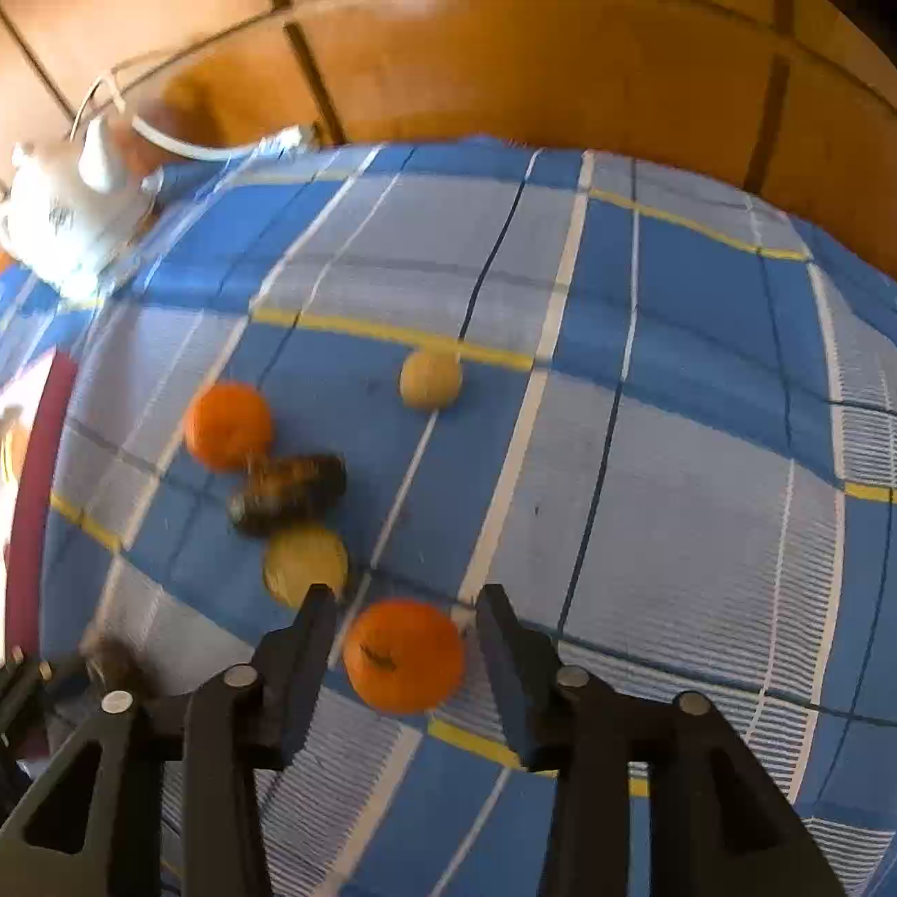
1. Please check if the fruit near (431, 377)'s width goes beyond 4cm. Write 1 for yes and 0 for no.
0
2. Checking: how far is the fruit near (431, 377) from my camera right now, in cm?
I'd estimate 17.3cm.
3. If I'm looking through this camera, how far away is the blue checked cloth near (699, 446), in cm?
15.2cm.
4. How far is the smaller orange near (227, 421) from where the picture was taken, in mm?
Roughly 169mm from the viewpoint.
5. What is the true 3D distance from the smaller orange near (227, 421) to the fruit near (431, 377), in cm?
approx 8.9cm
